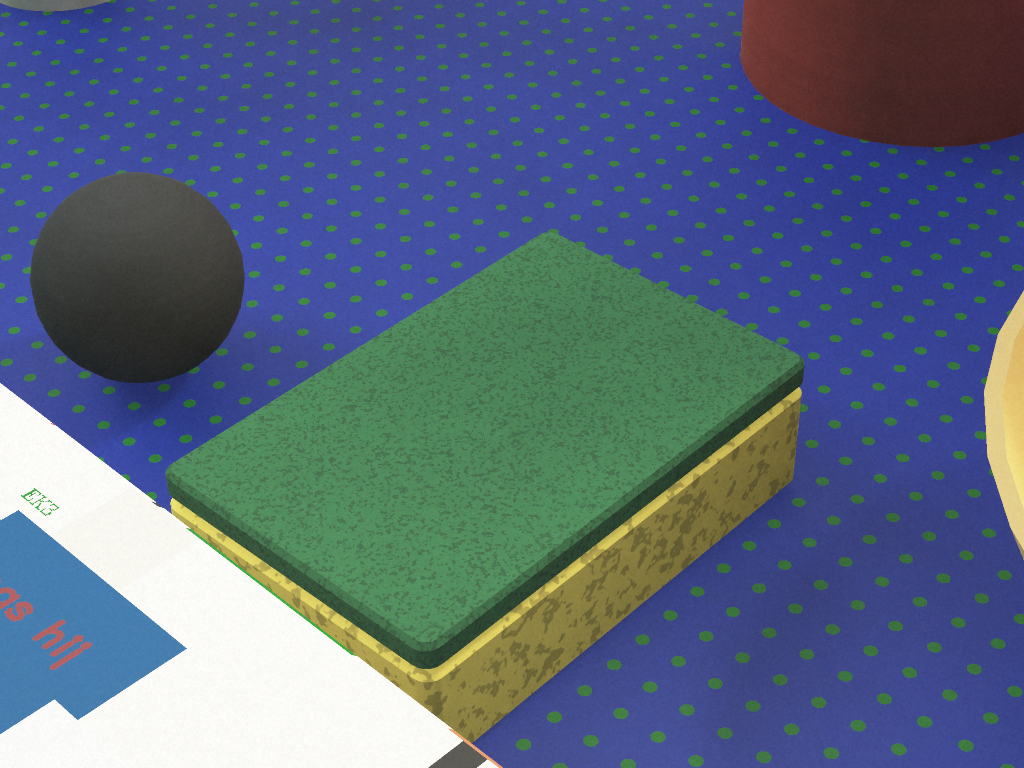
Query: Find the depth of the sponge at column 501, row 473. [meters] Roughly is fine.
Result: approx. 0.34m
Query: Say whether the ball at column 137, row 277 is located less than 0.7m from the camera that shot this.
Result: yes
Query: When you look at this photo, can you tell me which of the two, the point at column 843, row 433 or the point at column 50, row 472, is positioned farther away from the camera that took it?
Result: the point at column 843, row 433
Query: What's the camera's distance to the point at column 641, row 501 in meters? Roughly is fine.
Result: approx. 0.33m
Query: The point at column 63, row 463 — depth in meters? Roughly is fine.
Result: approx. 0.23m
Query: Tell me how far into the scene the point at column 509, row 418 sits, measured from the camera. [meters] Roughly is fine.
Result: approx. 0.35m
Query: I'd like the distance from the camera to the point at column 160, row 601. [meters] Roughly is fine.
Result: approx. 0.22m
